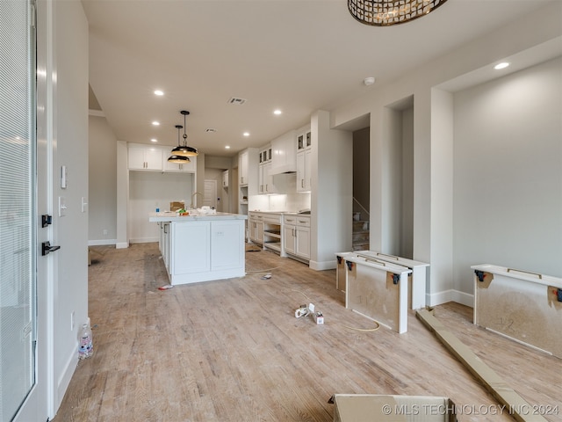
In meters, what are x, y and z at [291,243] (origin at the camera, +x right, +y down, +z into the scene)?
(0.20, 0.64, 5.16)

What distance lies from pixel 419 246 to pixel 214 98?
3493mm

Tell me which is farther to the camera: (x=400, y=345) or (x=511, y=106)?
(x=511, y=106)

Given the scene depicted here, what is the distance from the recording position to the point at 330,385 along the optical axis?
5.29 ft

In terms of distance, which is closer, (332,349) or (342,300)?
(332,349)

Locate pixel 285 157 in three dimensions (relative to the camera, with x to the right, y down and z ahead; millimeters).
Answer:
(108, -1185, 5734)

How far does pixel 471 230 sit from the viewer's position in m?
2.86

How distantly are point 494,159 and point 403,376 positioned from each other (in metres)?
2.36

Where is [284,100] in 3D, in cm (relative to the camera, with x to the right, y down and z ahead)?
(6, -172, 401)

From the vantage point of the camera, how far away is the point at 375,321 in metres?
2.49

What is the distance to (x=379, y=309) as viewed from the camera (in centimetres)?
246

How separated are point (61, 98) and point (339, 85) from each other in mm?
3079

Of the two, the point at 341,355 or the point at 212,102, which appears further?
the point at 212,102

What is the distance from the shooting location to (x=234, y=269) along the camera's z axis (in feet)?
13.0

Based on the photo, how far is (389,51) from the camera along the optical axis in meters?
2.69

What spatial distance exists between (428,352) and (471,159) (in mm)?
2101

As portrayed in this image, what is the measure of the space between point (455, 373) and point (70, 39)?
3430 mm

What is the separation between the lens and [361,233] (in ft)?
17.2

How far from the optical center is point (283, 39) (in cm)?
250

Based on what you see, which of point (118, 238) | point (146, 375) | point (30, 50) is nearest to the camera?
point (30, 50)

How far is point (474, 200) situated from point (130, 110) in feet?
17.1

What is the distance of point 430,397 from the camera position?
1271mm

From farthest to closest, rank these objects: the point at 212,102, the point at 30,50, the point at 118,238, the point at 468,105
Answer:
the point at 118,238
the point at 212,102
the point at 468,105
the point at 30,50
